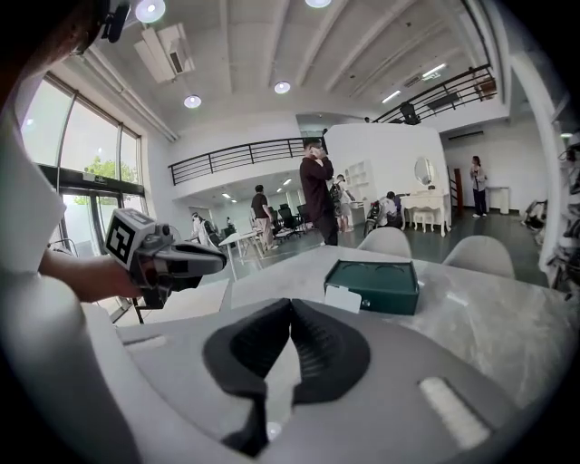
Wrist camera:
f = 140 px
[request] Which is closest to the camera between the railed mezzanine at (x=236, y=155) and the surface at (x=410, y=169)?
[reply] surface at (x=410, y=169)
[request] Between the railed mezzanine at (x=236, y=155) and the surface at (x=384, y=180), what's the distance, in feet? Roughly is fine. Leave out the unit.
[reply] 16
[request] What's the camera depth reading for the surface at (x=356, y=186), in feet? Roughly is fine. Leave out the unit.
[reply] 14
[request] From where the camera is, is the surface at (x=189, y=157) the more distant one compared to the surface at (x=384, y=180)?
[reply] Yes
